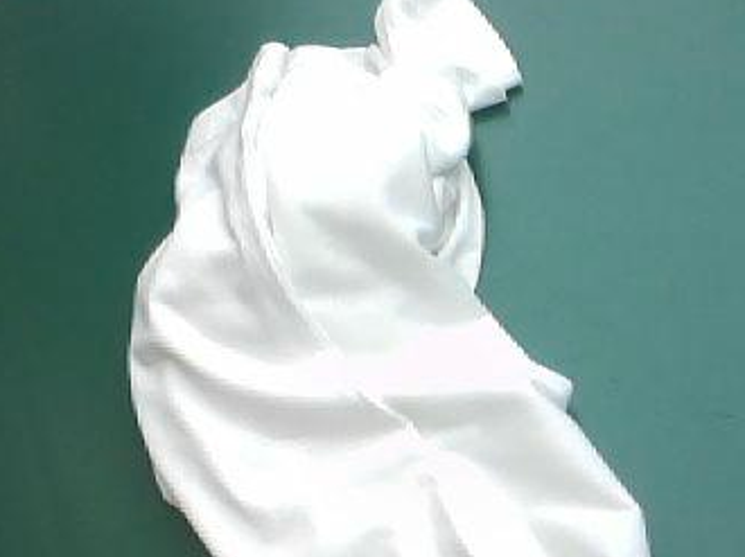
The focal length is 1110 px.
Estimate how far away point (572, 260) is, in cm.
50.7
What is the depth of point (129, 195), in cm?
59.2
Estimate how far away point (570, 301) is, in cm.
49.7
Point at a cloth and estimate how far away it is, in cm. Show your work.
Position in the image: (382, 470)
Edges: (208, 545), (585, 442)
Size in the image = sqrt((585 - 208)^2 + (545 - 442)^2) = 391 px
Actual size ≈ 16.3 cm
Depth = focal length * actual size / size in the image = 1110 * 16.3 / 391 = 46.3 cm
